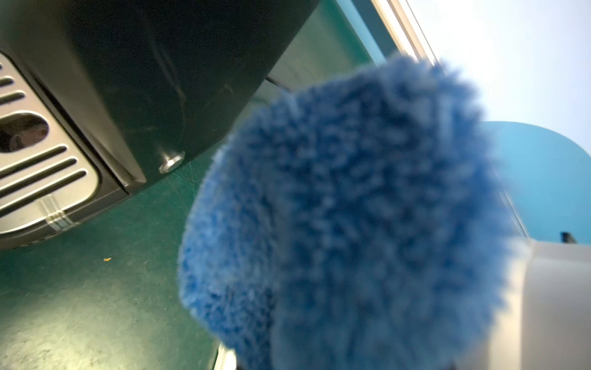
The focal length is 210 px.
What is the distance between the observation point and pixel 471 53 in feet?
1.016

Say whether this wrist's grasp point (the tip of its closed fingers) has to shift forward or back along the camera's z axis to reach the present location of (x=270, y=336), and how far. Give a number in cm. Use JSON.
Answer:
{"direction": "back", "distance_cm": 3.9}

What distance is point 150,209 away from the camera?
177mm

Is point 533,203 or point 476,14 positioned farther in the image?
point 533,203

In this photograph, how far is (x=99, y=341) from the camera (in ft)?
0.495

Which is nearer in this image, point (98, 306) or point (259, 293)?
point (259, 293)

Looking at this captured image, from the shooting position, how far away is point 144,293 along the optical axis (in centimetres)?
16.7

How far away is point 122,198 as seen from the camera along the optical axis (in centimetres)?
15.5

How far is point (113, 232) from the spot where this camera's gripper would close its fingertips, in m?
0.158

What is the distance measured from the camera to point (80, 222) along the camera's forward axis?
143 mm

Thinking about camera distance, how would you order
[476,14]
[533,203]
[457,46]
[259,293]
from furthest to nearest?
[533,203] > [457,46] > [476,14] > [259,293]

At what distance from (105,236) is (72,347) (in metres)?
0.070

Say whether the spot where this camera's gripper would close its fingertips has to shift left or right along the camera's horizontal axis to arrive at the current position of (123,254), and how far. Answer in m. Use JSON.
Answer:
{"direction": "left", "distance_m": 0.136}

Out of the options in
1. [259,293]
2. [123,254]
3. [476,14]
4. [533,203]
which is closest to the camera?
[259,293]

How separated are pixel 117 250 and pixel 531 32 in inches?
19.98

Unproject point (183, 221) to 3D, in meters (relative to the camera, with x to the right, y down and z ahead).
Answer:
(-0.101, 0.036, 0.188)

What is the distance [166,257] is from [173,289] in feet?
0.086

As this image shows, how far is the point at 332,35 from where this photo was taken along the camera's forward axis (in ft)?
1.076

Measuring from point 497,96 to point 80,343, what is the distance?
55.6 centimetres

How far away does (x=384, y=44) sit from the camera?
346mm

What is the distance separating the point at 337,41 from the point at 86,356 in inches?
16.96

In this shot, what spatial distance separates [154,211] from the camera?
17.8cm

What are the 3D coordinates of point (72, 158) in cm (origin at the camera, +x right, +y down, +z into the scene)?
(-14.8, -1.3, 13.8)

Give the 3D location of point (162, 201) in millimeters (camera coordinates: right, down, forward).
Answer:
(-116, 18, 181)

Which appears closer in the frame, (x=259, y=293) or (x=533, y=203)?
(x=259, y=293)

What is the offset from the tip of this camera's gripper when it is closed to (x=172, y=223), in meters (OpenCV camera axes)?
(-0.109, -0.014, 0.088)
